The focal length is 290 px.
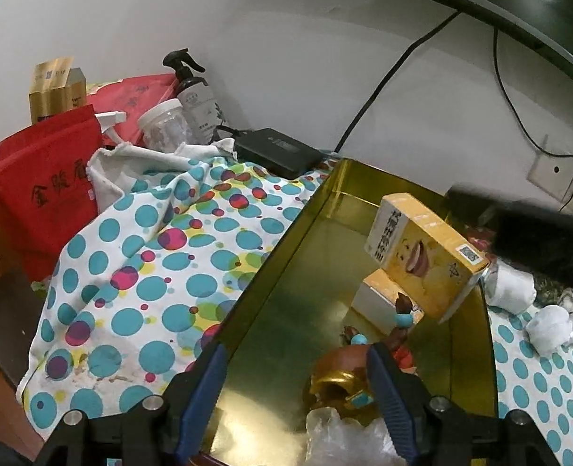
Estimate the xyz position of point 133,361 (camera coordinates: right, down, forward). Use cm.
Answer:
(-9.8, 7.8, 15.2)

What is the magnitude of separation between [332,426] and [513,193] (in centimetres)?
46.5

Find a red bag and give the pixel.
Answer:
[41,188]

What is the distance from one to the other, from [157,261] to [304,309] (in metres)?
0.128

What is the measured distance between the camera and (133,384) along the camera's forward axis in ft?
0.457

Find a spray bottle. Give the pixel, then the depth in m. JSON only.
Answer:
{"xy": [192, 98], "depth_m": 0.406}

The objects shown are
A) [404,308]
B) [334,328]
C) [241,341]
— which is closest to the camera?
[404,308]

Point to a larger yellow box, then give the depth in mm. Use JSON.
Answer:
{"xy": [423, 253], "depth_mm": 176}

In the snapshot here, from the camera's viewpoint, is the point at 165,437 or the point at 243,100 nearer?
the point at 165,437

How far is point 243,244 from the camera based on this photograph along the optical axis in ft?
0.855

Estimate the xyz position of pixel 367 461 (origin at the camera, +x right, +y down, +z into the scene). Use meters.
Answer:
(0.035, 0.097, 0.093)

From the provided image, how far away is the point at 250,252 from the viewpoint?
0.255 m

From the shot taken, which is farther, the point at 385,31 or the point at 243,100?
the point at 243,100

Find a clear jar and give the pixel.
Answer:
[161, 124]

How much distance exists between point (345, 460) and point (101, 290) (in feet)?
0.666

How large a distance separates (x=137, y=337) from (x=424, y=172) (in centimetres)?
43.7

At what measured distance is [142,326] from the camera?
17.4 cm

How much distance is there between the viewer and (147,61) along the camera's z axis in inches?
18.14

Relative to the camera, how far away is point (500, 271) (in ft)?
0.784

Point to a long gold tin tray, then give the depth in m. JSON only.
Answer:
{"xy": [281, 249], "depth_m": 0.192}

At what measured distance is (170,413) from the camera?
6.4cm

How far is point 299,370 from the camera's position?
16.8 centimetres
